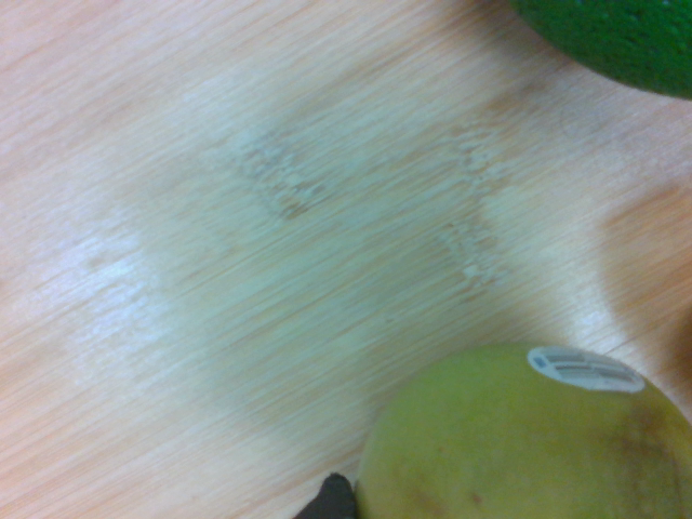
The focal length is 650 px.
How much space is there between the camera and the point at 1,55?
0.164 m

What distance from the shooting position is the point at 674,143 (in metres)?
0.183

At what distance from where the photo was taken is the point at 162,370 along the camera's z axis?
0.185m

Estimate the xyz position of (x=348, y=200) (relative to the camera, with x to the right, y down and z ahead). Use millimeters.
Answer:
(0, -14, 179)

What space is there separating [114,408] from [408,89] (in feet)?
0.393

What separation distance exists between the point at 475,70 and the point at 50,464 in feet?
0.527

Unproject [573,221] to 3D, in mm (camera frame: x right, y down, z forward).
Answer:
(64, -9, 185)

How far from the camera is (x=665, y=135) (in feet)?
0.598

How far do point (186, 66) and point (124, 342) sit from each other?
76 millimetres

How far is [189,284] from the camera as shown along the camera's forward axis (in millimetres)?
180

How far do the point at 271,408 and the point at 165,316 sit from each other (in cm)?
4.0

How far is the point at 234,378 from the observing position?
7.35 inches

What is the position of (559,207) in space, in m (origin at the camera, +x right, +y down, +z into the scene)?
(0.059, -0.013, 0.184)

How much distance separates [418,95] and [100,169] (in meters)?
0.086

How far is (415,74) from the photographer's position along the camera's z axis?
0.569 ft

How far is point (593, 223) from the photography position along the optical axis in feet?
0.609

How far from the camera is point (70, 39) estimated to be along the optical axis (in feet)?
0.540
